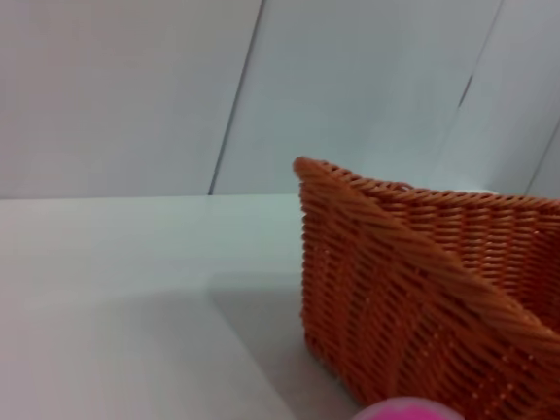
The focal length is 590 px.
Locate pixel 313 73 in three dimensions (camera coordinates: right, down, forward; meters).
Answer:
(0.029, -0.119, 0.520)

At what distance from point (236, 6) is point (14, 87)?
6.62 inches

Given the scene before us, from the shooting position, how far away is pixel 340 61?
531mm

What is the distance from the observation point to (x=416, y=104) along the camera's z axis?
616mm

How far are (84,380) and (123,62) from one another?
0.743ft

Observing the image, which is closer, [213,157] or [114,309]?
[114,309]

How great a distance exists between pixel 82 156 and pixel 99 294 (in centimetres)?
12.2

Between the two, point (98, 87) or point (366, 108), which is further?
point (366, 108)

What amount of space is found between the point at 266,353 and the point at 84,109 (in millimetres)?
212

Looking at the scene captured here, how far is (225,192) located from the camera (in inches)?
20.87

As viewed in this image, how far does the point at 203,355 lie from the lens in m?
0.33

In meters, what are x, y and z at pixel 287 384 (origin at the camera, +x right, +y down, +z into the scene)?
(0.004, 0.097, 0.327)

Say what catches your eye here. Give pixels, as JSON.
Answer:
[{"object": "orange basket", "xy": [434, 288]}]

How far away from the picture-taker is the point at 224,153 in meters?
0.51

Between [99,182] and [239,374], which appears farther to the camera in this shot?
[99,182]

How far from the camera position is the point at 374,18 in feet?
1.74

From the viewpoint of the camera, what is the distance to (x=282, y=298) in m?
0.41

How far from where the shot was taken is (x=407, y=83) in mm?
593
